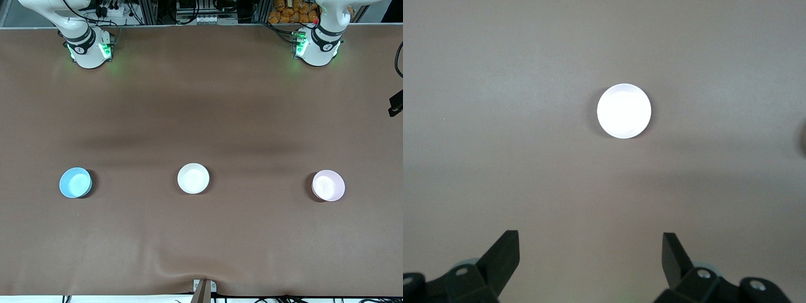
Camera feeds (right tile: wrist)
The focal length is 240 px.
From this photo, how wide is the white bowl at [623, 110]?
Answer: approximately 4.9 inches
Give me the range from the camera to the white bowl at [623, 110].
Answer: approximately 22.2 inches
